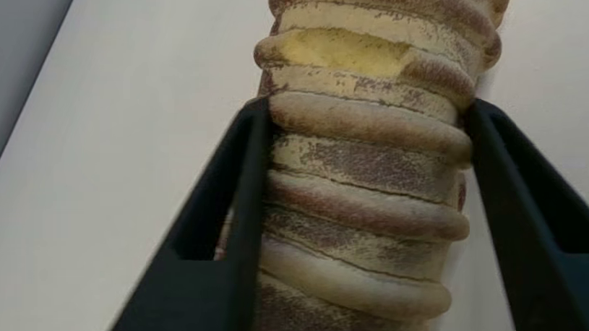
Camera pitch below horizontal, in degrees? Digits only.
72
